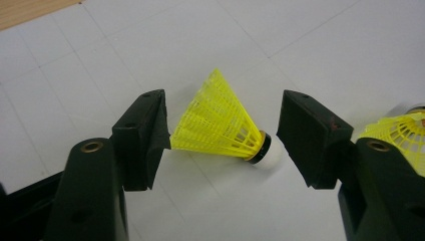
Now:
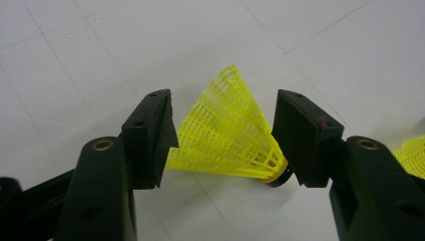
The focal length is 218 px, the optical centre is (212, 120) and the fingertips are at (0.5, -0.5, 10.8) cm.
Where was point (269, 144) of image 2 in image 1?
[246, 127]
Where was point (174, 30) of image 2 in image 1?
[176, 43]
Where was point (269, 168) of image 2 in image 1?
[248, 147]
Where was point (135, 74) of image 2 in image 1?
[145, 79]
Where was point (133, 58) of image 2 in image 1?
[143, 67]
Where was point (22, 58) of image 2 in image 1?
[60, 71]
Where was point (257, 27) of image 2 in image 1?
[244, 37]
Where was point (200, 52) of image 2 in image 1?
[197, 60]
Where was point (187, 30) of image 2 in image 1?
[186, 42]
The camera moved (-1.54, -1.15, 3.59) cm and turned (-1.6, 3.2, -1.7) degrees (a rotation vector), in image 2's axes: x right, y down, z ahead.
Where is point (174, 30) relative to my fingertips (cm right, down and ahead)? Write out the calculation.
In image 1: (176, 43)
Lens distortion: small
With the camera's turn undone = (176, 43) rotated by (1.6, -3.2, 1.7) degrees = (165, 34)
Disparity in x = 165 - 174 = -9 px, too small to triangulate
Estimated depth ≈ 17.0 cm
Right of the camera = (x - centre x) · depth / focal length = (174 - 212) · 17.0 / 218 = -3.0 cm
Down from the camera = (y - centre y) · depth / focal length = (30 - 120) · 17.0 / 218 = -7.0 cm
From the fingertips = (right, down, depth) - fingertips = (-3.0, -7.0, 17.0) - (0.5, -0.5, 10.8) = (-3.5, -6.5, 6.2) cm
Would closing now pinch that exact spot? no
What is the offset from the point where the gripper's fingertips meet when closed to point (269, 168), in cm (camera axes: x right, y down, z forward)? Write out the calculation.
In image 1: (248, 147)
Lens distortion: small
With the camera's turn undone = (248, 147) rotated by (1.6, -3.2, 1.7) degrees = (235, 142)
Disparity in x = 235 - 269 = -34 px
Pixels from centre = 235 - 212 = 23 px
Depth = (focal length · move right - pixels from centre · move ahead) / disparity = (218 · (-1.54) - 23 · 3.59) / (-34) = (-335.72 - 82.57) / (-34) = -418.29 / (-34) = 12.3 cm
Right of the camera = (x - centre x) · depth / focal length = (269 - 212) · 12.3 / 218 = 3.2 cm
Down from the camera = (y - centre y) · depth / focal length = (168 - 120) · 12.3 / 218 = 2.7 cm
From the fingertips = (right, down, depth) - fingertips = (3.2, 2.7, 12.3) - (0.5, -0.5, 10.8) = (2.7, 3.2, 1.5) cm
Would closing now pinch that exact spot? no
